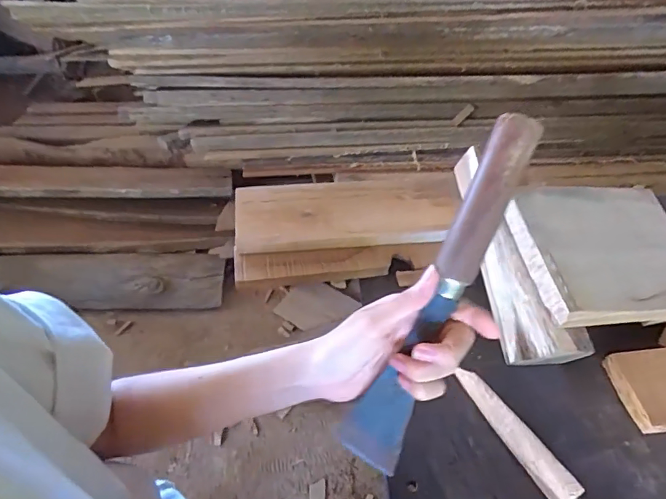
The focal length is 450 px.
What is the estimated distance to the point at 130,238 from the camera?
1.495 meters

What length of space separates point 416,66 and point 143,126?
956mm

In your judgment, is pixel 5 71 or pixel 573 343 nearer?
pixel 573 343

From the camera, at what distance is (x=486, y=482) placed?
0.356 meters

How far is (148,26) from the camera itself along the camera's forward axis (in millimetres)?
1357

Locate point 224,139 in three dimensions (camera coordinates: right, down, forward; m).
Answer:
(-0.331, -0.335, 1.360)

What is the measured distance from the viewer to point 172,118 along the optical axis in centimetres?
152.1

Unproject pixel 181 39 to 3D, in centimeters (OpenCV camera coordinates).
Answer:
(-45.7, -63.0, 134.1)

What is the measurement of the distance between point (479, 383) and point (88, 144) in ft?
5.552

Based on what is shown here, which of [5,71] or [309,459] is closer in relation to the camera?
[309,459]

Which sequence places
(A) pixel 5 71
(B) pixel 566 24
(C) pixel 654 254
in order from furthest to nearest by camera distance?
(A) pixel 5 71, (B) pixel 566 24, (C) pixel 654 254

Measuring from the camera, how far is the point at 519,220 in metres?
0.443

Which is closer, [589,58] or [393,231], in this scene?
[393,231]

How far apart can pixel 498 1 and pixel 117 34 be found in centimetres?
115.8

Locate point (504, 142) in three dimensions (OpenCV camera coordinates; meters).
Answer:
(0.113, -0.071, 0.301)

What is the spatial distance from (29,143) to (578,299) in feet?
6.087

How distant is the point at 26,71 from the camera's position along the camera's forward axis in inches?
78.73

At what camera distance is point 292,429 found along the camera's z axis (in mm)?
1114

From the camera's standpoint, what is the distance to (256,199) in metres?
0.545

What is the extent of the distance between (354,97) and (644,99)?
34.90 inches

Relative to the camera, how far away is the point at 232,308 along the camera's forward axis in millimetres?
1390

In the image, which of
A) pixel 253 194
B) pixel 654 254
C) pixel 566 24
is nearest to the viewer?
pixel 654 254

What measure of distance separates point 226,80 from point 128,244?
621mm
